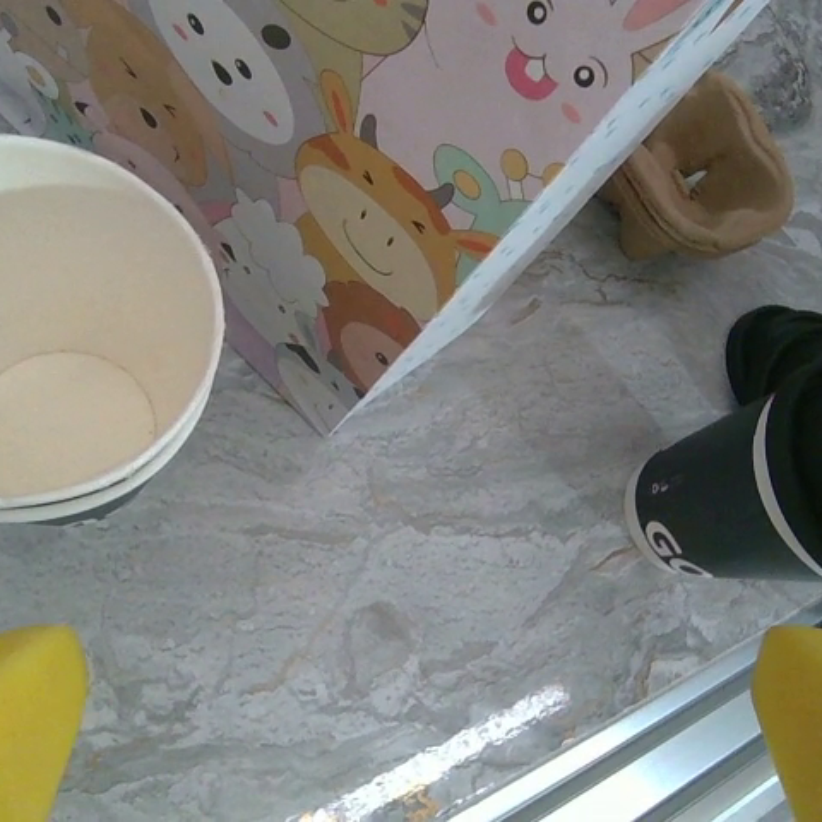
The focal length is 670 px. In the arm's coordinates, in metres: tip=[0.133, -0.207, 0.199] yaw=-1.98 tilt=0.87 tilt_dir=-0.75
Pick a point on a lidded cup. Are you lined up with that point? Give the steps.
Lidded cup: at (726, 497)
Going straight down, the gripper lands at: (240, 661)
Offset right in the picture ≈ 0.173 m
Offset up in the picture ≈ 0.061 m
Picture right, in the arm's axes = (cos(yaw), sin(yaw)) = (cos(-1.98), sin(-1.98)) = (-0.398, -0.917)
Picture up, in the arm's axes = (-sin(yaw), cos(yaw)) = (0.917, -0.398)
Move = offset right × picture right + offset up × picture up = 0.173 × (-0.398, -0.917) + 0.061 × (0.917, -0.398) = (-0.013, -0.183) m
Goal = tip + move = (0.133, -0.207) + (-0.013, -0.183) = (0.120, -0.390) m
Length of the move = √((-0.013)² + (-0.183)²) = 0.183 m
Lined up (within 0.02 m)? 0.183 ≥ 0.02, so no
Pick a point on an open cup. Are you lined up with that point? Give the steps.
Open cup: at (24, 326)
Going straight down, the gripper lands at: (240, 661)
Offset right in the picture ≈ -0.087 m
Offset up in the picture ≈ 0.104 m
Picture right, in the arm's axes = (cos(yaw), sin(yaw)) = (cos(-1.98), sin(-1.98)) = (-0.398, -0.917)
Picture up, in the arm's axes = (-sin(yaw), cos(yaw)) = (0.917, -0.398)
Move = offset right × picture right + offset up × picture up = -0.087 × (-0.398, -0.917) + 0.104 × (0.917, -0.398) = (0.130, 0.038) m
Goal = tip + move = (0.133, -0.207) + (0.130, 0.038) = (0.263, -0.169) m
Length of the move = √(0.130² + 0.038²) = 0.135 m
Lined up (within 0.02 m)? 0.135 ≥ 0.02, so no
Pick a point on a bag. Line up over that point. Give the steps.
Bag: at (418, 154)
Going straight down, the gripper lands at: (240, 661)
Offset right in the picture ≈ 0.008 m
Offset up in the picture ≈ 0.107 m
Picture right, in the arm's axes = (cos(yaw), sin(yaw)) = (cos(-1.98), sin(-1.98)) = (-0.398, -0.917)
Picture up, in the arm's axes = (-sin(yaw), cos(yaw)) = (0.917, -0.398)
Move = offset right × picture right + offset up × picture up = 0.008 × (-0.398, -0.917) + 0.107 × (0.917, -0.398) = (0.095, -0.050) m
Goal = tip + move = (0.133, -0.207) + (0.095, -0.050) = (0.228, -0.257) m
Length of the move = √(0.095² + (-0.050)²) = 0.107 m
Lined up before the move (within 0.02 m)? 0.107 ≥ 0.02, so no
